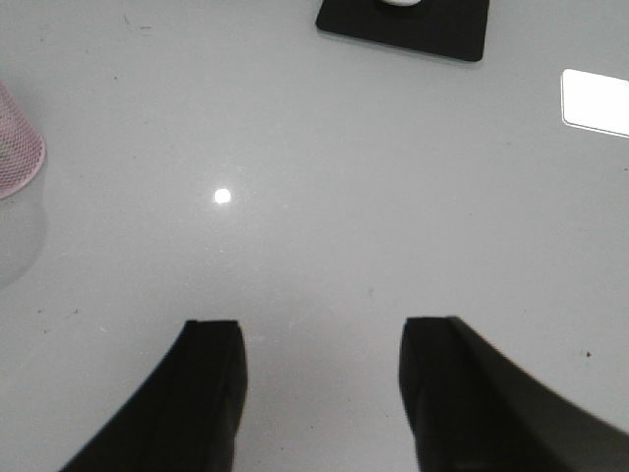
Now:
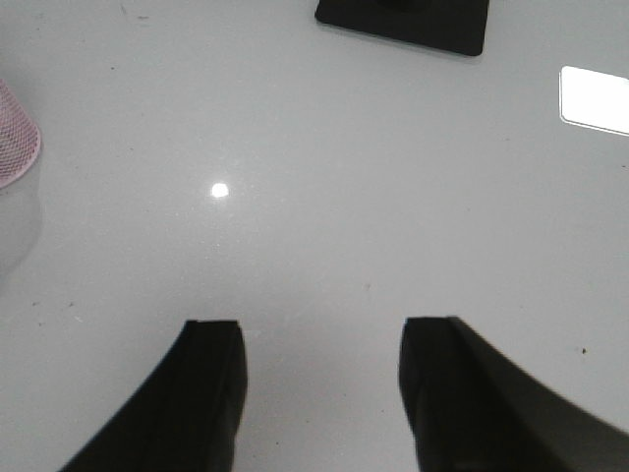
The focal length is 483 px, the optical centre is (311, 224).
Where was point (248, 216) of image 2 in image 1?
[250, 222]
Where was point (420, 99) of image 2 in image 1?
[420, 104]
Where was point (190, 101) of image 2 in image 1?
[192, 109]
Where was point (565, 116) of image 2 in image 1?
[567, 119]
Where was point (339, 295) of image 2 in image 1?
[342, 300]
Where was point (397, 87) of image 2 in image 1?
[398, 92]
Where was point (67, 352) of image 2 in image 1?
[72, 359]
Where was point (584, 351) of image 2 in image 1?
[588, 355]
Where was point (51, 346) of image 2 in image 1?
[56, 353]
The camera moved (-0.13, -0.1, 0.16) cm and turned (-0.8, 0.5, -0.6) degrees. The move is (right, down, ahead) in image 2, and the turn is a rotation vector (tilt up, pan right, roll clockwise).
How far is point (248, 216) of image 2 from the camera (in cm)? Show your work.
In image 1: (250, 222)
Lens distortion: small
With the camera's turn undone = (250, 222) rotated by (0.8, -0.5, 0.6) degrees = (246, 215)
Shift in x = 246 − 248 = -2 px, too small to triangulate
Depth ≈ 36.2 cm
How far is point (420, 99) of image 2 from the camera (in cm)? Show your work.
In image 1: (420, 104)
Lens distortion: small
With the camera's turn undone = (420, 104) rotated by (0.8, -0.5, 0.6) degrees = (417, 98)
Shift in x = 417 − 420 = -3 px, too small to triangulate
Depth ≈ 42.9 cm
